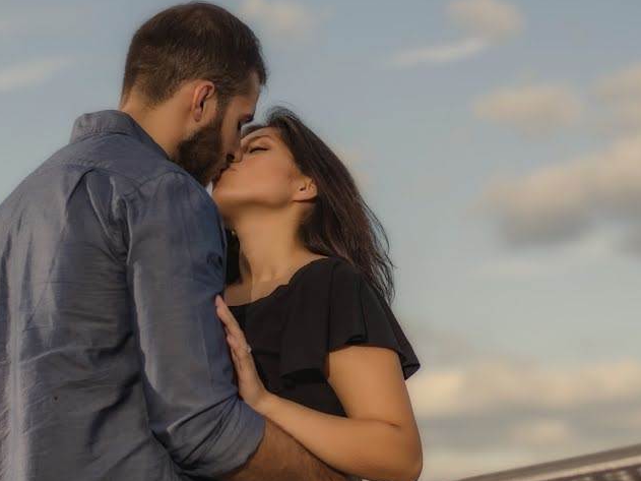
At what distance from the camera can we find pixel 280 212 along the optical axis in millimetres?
3876

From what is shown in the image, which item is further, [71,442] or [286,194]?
[286,194]

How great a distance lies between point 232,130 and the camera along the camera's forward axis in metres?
3.17

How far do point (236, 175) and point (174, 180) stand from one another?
3.92 feet

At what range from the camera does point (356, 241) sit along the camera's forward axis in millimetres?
3922

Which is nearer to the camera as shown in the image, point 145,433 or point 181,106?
point 145,433

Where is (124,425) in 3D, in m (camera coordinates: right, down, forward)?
(-0.42, 0.39, 2.54)

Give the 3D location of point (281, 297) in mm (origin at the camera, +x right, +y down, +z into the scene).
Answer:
(-113, 166, 3477)

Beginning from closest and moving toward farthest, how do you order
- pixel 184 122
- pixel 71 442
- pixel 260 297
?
pixel 71 442 → pixel 184 122 → pixel 260 297

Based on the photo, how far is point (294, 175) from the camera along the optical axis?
3.93 metres

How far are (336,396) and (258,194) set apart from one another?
843mm

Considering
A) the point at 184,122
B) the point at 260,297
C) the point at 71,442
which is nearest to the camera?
the point at 71,442

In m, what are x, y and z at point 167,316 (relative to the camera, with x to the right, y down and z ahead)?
(-0.32, 0.16, 2.51)

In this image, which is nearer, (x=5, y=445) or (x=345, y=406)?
(x=5, y=445)

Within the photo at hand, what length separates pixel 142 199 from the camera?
2.61 m

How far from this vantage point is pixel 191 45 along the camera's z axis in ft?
10.3

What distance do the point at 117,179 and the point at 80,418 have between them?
1.76 feet

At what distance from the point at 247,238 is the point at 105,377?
54.3 inches

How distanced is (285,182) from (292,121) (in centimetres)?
27

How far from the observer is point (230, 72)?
10.3 feet

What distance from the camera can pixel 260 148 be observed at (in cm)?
399

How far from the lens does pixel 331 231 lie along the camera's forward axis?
12.8 ft

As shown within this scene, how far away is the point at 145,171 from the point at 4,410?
0.62 metres
